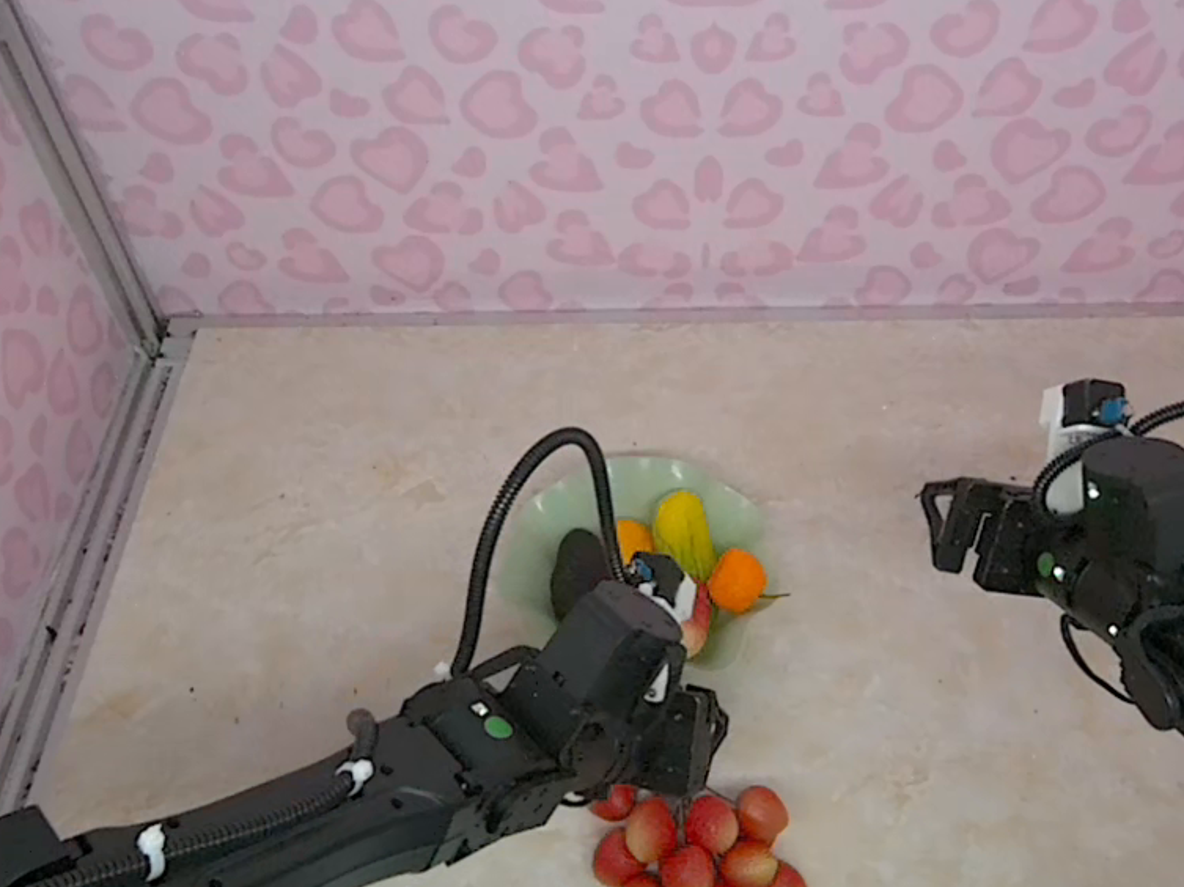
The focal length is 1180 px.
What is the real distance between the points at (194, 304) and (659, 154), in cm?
53.4
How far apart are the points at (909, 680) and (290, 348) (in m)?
0.700
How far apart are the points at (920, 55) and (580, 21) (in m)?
0.302
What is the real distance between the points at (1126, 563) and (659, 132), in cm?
62.1
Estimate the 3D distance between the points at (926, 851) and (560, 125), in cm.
69.6
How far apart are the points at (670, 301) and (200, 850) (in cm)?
85.6
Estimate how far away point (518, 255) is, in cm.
121.6
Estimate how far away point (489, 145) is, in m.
1.112
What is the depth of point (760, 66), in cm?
105.1
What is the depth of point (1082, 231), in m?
1.198
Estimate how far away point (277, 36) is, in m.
1.022
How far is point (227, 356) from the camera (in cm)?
120.9
